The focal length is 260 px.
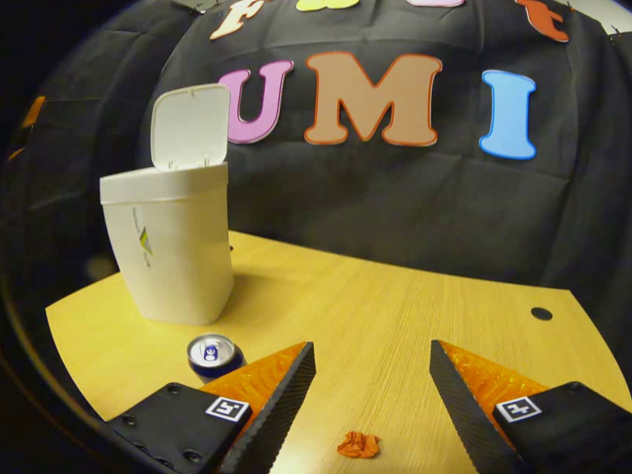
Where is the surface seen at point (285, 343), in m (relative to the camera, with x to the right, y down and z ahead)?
(-0.051, 0.177, 0.362)

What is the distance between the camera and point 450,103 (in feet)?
1.72

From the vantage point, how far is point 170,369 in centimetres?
29.1

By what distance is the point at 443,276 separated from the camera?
569 mm

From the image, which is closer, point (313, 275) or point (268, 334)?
point (268, 334)

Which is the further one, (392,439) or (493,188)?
(493,188)

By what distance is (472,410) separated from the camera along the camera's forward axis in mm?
62

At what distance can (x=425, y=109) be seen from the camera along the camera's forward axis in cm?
55.6

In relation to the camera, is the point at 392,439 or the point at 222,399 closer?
the point at 222,399

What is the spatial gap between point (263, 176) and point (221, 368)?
712 millimetres

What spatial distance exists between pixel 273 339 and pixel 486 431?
361 mm

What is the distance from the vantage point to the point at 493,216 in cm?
55.7

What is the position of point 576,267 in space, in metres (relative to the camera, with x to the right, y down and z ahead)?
(0.734, 0.085, 0.463)

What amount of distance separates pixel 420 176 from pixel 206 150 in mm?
520

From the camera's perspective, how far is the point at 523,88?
0.42 m

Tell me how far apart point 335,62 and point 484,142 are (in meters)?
0.48

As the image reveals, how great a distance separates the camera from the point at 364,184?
688 mm

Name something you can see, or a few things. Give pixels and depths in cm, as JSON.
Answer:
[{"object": "wooden desktop", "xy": [393, 316], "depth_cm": 41.9}, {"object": "white garbage bin", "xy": [170, 249], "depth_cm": 35.0}, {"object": "blue pop can", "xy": [214, 355], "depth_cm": 20.4}, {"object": "small orange crumpled paper", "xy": [358, 445], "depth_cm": 18.1}]
